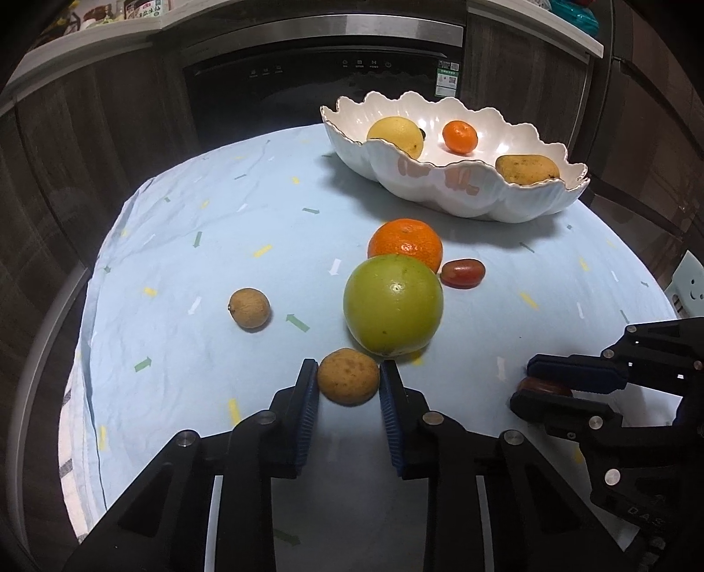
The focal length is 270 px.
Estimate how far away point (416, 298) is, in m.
0.112
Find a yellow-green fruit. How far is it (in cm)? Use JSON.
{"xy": [399, 132], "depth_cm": 21.5}
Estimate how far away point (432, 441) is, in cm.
7.1
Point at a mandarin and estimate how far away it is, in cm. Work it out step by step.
Pixel: (409, 237)
Edge pixels: (373, 234), (442, 250)
Size in the image = sqrt((442 - 373)^2 + (250 - 234)^2) = 71 px
Actual size: about 4.2 cm
Distance = focal length * actual size / size in the image = 270 * 4.2 / 71 = 16.0 cm
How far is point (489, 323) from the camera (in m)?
0.147
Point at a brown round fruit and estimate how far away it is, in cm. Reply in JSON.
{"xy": [250, 308], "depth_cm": 13.6}
